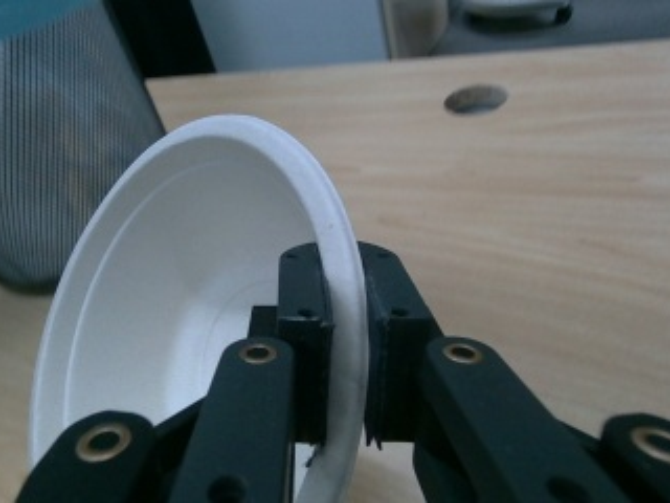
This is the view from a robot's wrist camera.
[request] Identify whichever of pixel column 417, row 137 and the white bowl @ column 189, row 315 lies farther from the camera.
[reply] Pixel column 417, row 137.
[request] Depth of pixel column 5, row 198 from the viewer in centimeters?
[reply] Maybe 27.6 cm.
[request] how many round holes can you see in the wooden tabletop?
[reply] There is one round hole in the tabletop.
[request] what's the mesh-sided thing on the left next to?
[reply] the white bowl
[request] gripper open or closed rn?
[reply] closed on the bowl's rim
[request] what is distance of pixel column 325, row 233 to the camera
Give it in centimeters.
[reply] Roughly 9.6 cm.
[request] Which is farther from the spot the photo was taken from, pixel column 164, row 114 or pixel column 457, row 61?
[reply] My answer is pixel column 164, row 114.
